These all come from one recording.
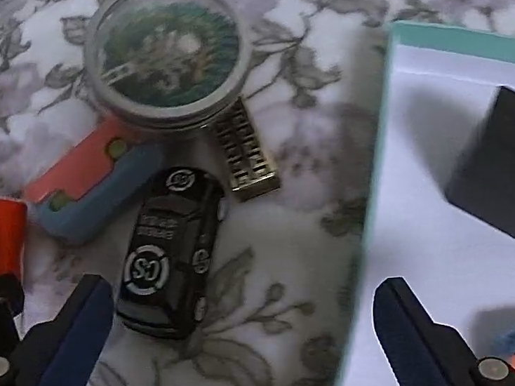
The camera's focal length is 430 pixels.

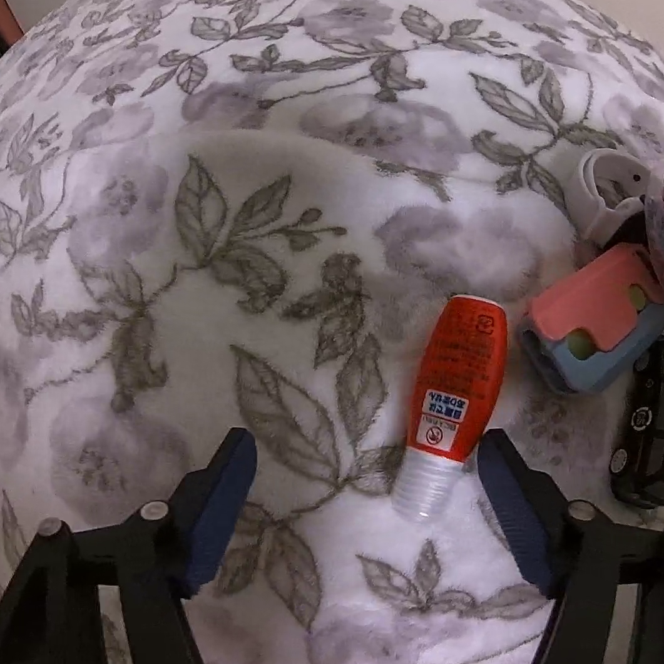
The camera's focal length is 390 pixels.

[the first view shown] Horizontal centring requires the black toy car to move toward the right.
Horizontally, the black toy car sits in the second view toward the right.
